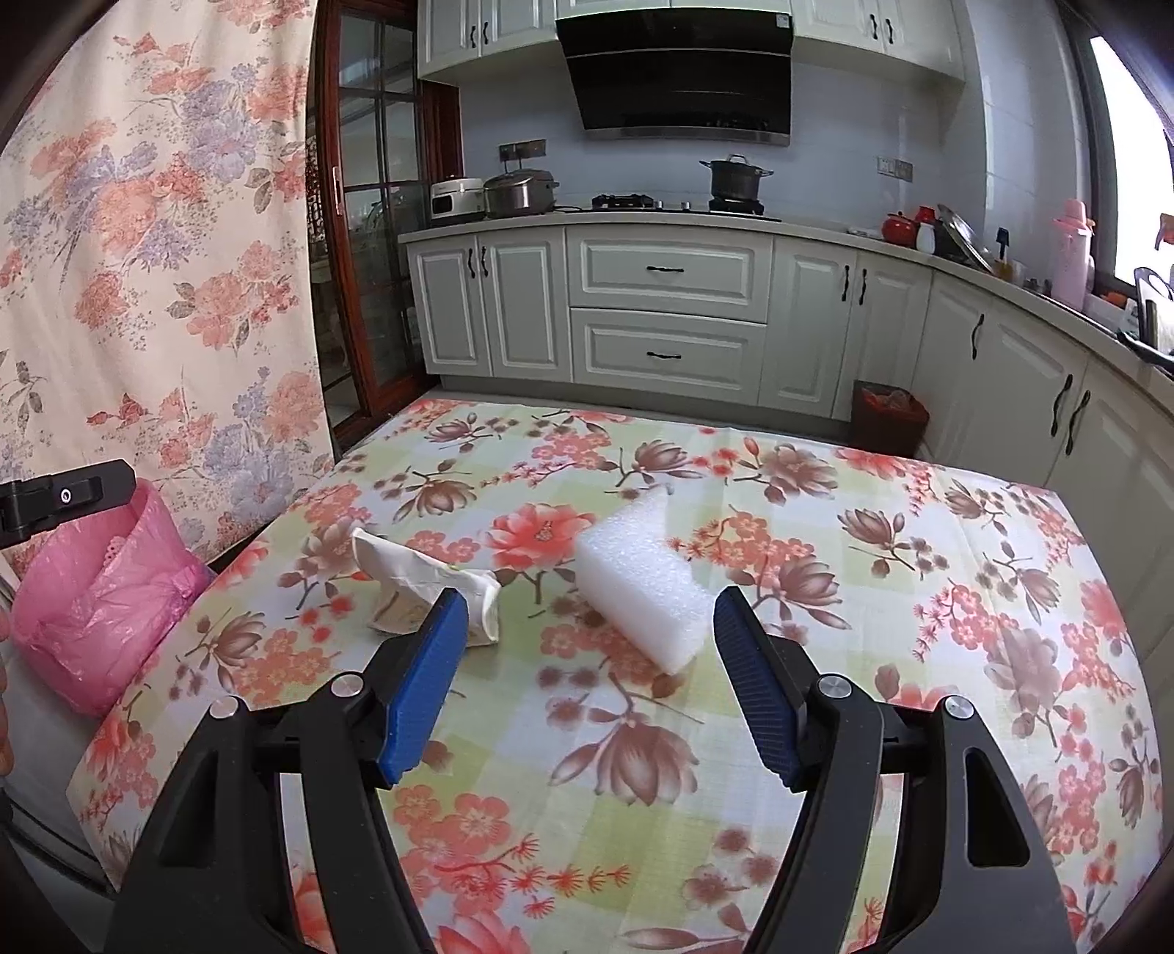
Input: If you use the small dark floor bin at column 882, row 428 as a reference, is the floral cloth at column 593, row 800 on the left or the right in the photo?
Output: left
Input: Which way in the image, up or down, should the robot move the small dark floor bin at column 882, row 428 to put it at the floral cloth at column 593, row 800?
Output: down
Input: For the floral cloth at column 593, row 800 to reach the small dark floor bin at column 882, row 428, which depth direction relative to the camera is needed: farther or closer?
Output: farther
